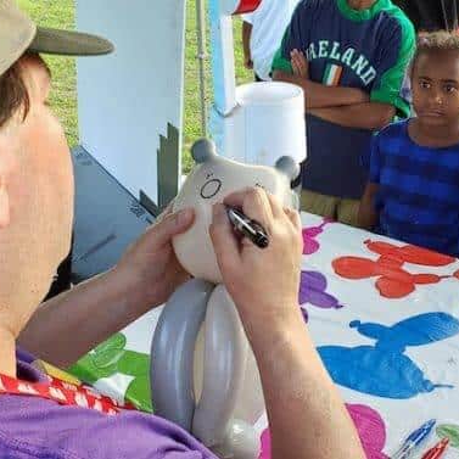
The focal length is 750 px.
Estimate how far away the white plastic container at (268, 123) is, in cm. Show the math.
Endpoints: (222, 123), (305, 123)
True span ≈ 18.1 cm
Span in the image = 305 - 222 = 83 px
Depth = focal length * true span / span in the image = 750 * 18.1 / 83 = 163.6 cm
